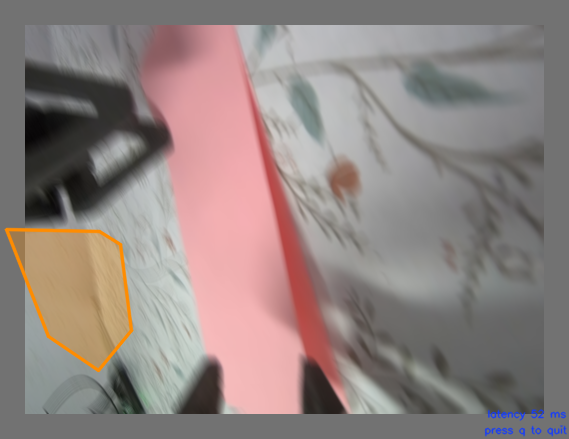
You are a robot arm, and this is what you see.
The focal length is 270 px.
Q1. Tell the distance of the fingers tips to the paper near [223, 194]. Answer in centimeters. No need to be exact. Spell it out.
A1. Eight centimetres

